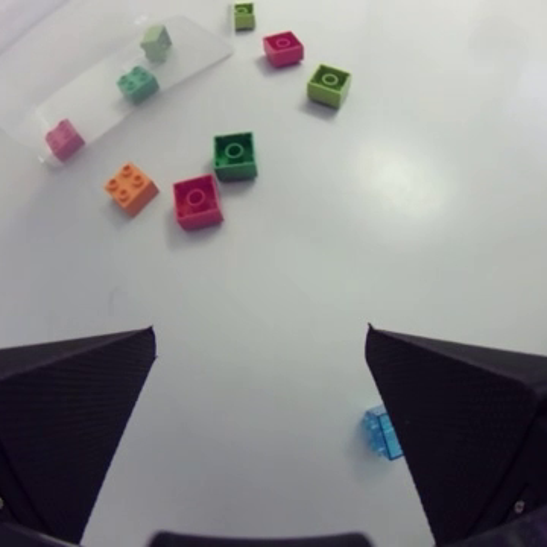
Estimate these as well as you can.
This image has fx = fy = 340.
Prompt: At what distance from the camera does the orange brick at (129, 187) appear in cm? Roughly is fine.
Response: 26 centimetres

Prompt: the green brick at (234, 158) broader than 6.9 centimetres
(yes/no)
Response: no

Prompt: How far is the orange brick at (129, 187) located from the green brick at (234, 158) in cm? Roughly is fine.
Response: 9 centimetres

